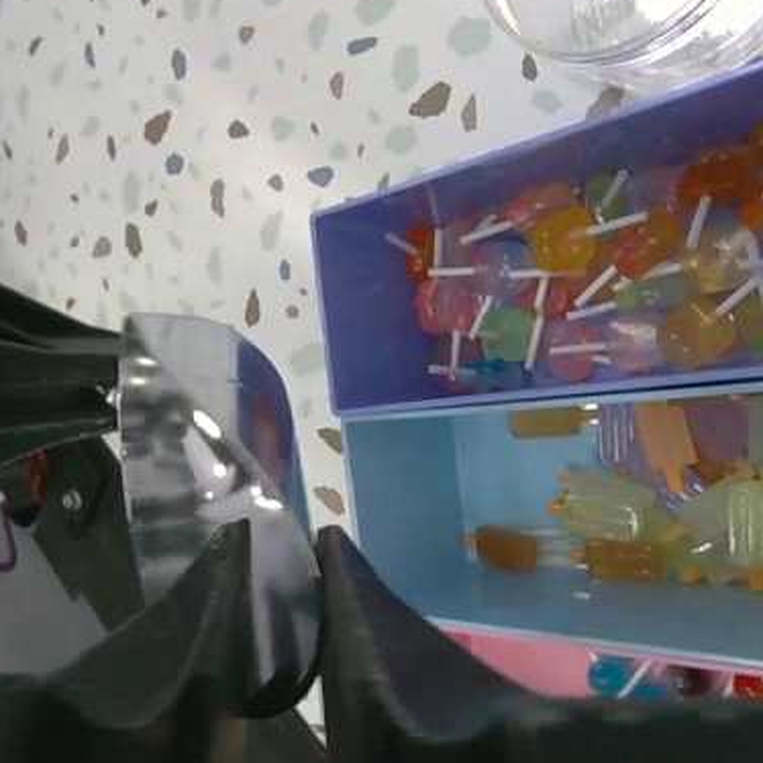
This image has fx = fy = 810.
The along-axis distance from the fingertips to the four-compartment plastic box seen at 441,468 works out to 121 mm.
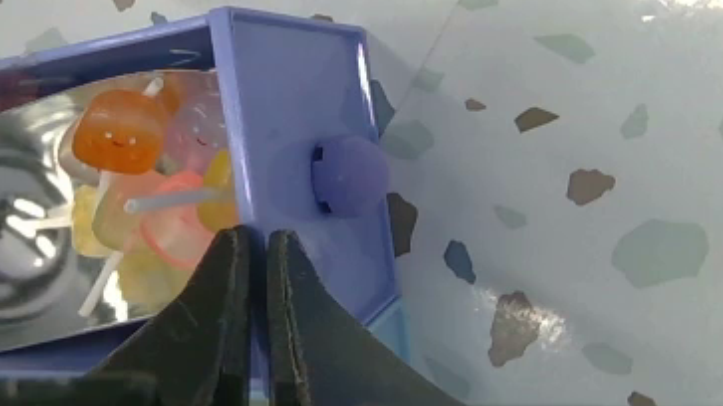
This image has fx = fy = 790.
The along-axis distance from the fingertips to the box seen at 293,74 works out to 38 mm.
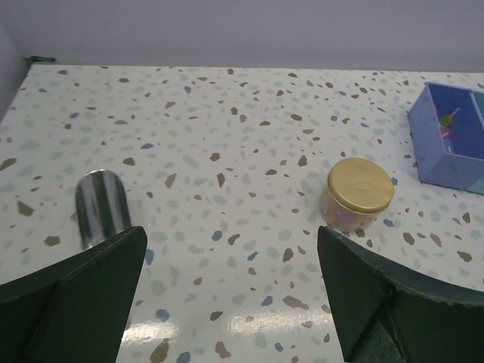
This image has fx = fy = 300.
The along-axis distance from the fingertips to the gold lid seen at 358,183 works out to 168 mm.
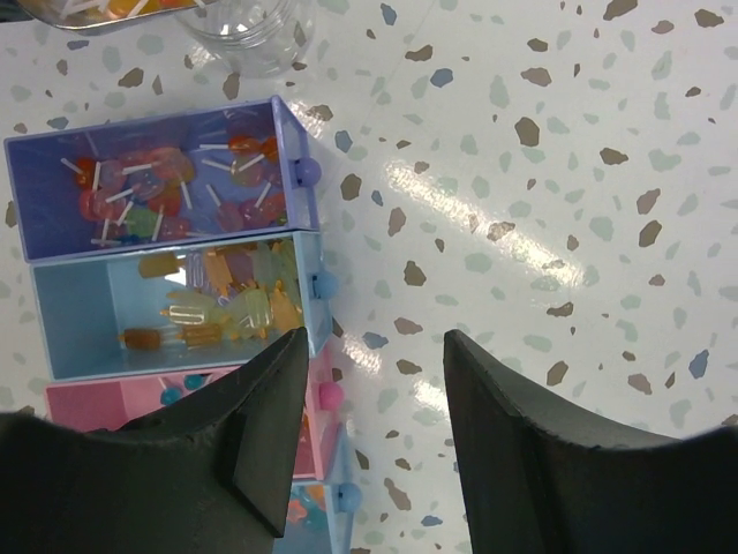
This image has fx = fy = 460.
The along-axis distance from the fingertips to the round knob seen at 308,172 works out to 155 mm.
